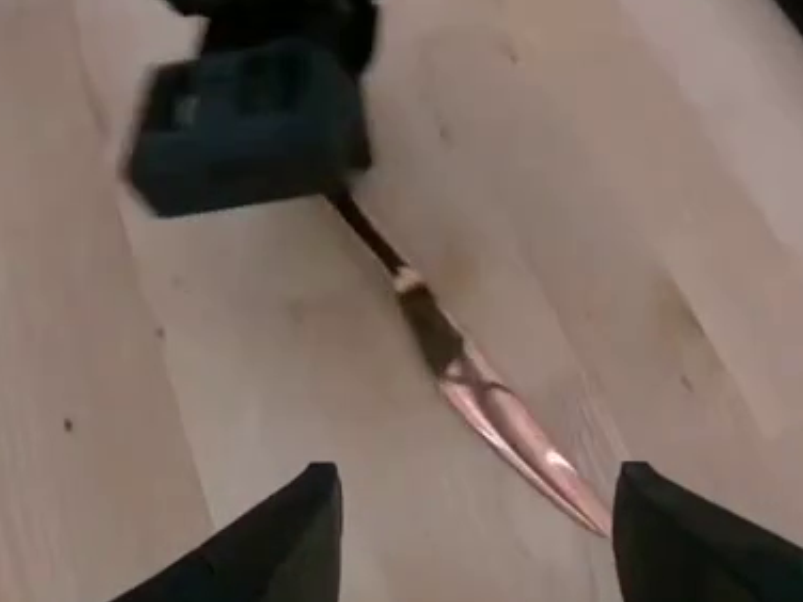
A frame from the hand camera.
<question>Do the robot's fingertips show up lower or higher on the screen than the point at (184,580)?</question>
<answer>higher</answer>
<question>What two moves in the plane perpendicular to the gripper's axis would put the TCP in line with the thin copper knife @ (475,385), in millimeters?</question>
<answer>right by 13, down by 36</answer>
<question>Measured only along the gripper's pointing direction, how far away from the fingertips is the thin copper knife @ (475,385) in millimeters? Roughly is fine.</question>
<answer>135</answer>
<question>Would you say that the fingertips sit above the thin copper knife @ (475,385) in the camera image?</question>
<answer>no</answer>
